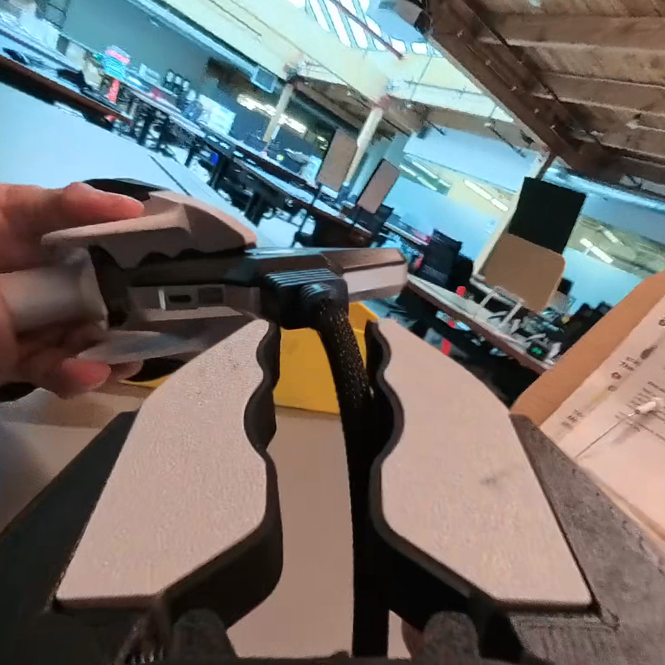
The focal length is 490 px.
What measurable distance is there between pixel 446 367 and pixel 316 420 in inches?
15.37

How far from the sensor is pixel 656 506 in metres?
0.334

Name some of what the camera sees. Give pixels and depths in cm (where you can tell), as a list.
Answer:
- switch (196,298): 16.2 cm
- plugged braided cable (343,348)

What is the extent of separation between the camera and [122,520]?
71 millimetres

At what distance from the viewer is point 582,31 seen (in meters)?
5.014

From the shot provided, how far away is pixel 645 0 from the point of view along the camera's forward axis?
4381mm

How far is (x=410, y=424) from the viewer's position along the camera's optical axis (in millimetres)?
91

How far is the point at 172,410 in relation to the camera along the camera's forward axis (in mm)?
93

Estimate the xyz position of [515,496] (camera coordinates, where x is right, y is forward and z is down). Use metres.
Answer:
(0.029, 0.076, 0.026)

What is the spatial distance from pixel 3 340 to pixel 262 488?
16.0cm

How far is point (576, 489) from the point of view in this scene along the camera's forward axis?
78mm

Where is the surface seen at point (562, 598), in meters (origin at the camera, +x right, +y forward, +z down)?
(0.029, 0.062, 0.035)

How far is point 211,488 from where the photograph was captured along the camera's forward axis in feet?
0.250
